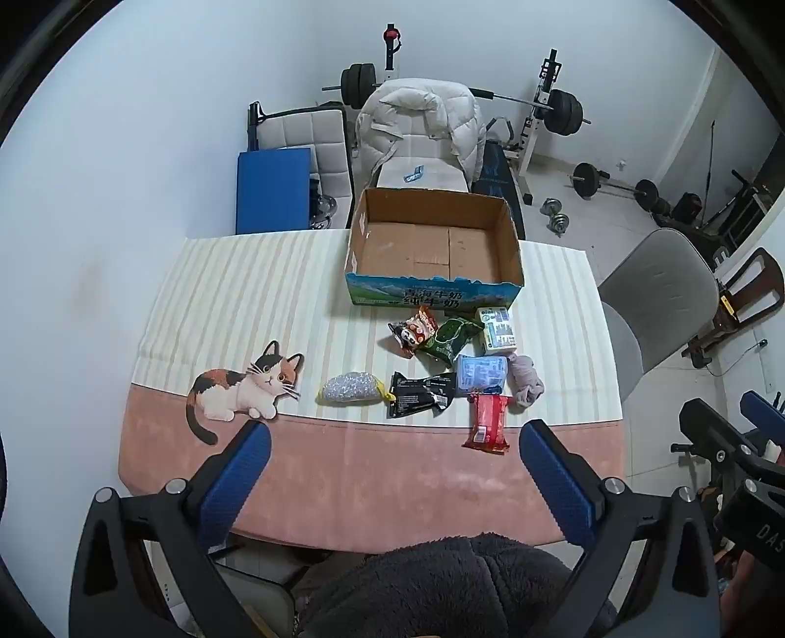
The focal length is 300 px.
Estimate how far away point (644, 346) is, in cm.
86.1
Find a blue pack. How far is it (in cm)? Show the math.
Location: (481, 372)
Edges: (482, 356), (482, 391)
Size in the image = 391 - 356 = 35 px
Real size ≈ 6.4 cm
Depth = focal length × real size / size in the image = 300 × 6.4 / 35 = 54.9 cm
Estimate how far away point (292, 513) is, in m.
0.450
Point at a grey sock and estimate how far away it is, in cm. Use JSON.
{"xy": [526, 380], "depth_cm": 52.0}
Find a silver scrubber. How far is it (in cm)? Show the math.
Location: (347, 389)
Edges: (319, 391), (384, 384)
Size in the image = √((384 - 319)² + (391 - 384)²) = 65 px
Real size ≈ 11.7 cm
Depth = focal length × real size / size in the image = 300 × 11.7 / 65 = 54.0 cm
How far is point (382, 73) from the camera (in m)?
1.336
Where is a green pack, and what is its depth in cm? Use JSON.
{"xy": [449, 338], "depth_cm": 54.4}
